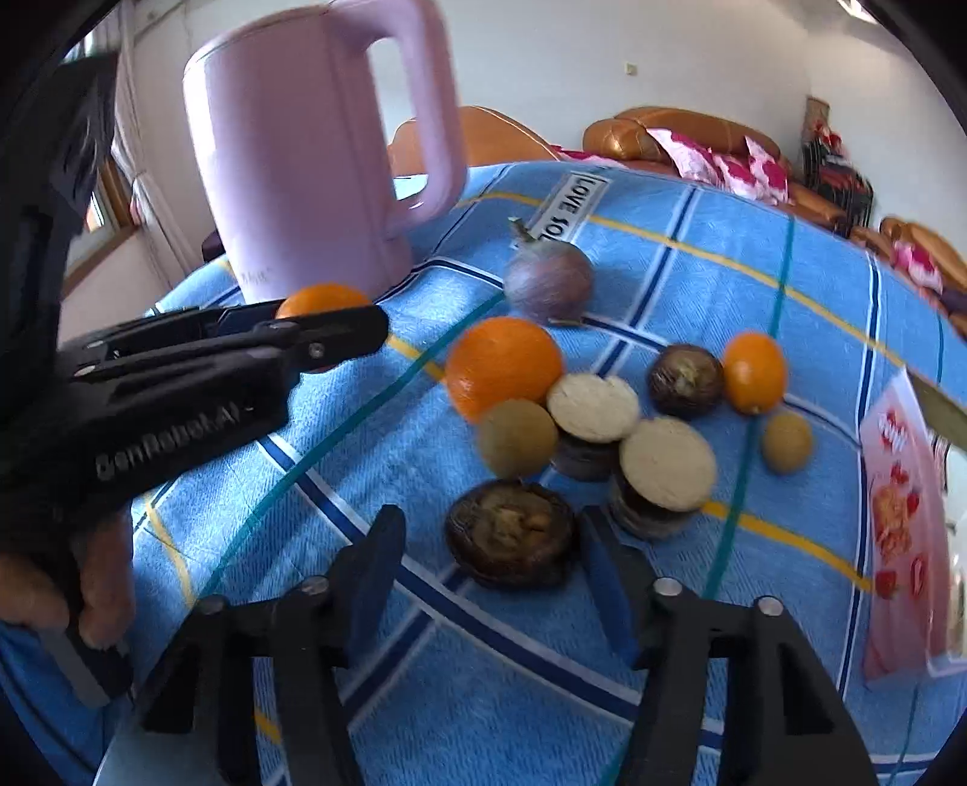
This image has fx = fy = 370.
If the camera were focused on the purple round fruit located at (547,281), would switching to the dark brown wrinkled fruit located at (511,532) mean focusing nearer? Yes.
A helper must lay a rope straight from the camera to one object. Which requires the shortest rope, the purple round fruit located at (547,281) or the greenish fruit located at (517,438)? The greenish fruit.
